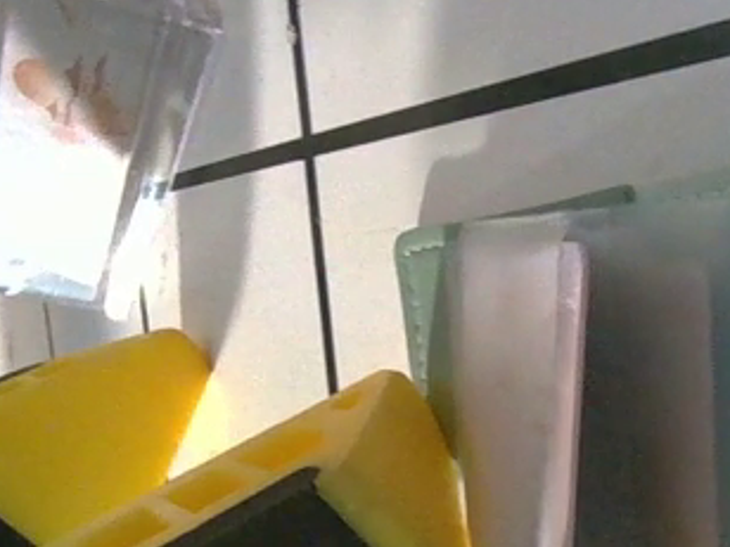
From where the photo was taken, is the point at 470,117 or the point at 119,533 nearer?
the point at 119,533

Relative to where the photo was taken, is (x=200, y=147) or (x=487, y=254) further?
(x=200, y=147)

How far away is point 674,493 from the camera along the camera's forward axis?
0.100 m

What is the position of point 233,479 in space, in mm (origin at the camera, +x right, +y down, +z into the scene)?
(-17, 27, 123)

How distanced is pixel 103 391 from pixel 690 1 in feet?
0.531

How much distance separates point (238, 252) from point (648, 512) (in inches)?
5.07

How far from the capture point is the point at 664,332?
10.1cm

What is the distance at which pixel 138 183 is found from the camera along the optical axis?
0.240m

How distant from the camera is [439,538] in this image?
0.404 feet

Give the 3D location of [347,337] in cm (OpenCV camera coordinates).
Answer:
(-0.3, 1.2, 17.6)

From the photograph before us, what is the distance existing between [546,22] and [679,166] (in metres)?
0.030

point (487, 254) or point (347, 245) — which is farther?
point (347, 245)

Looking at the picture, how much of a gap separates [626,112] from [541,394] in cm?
3.6

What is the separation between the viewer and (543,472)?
0.110 meters

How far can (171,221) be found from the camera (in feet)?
0.798

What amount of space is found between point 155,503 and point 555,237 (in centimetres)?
6.1

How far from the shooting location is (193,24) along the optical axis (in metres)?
0.208

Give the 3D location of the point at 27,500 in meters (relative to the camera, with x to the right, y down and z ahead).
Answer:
(-0.073, 0.050, 0.213)

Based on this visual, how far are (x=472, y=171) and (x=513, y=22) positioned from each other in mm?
22

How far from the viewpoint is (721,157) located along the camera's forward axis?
10.2 cm

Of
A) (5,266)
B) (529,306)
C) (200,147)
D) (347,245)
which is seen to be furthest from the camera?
(5,266)

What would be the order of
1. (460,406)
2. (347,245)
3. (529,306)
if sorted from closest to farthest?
(529,306), (460,406), (347,245)

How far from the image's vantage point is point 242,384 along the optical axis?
219mm
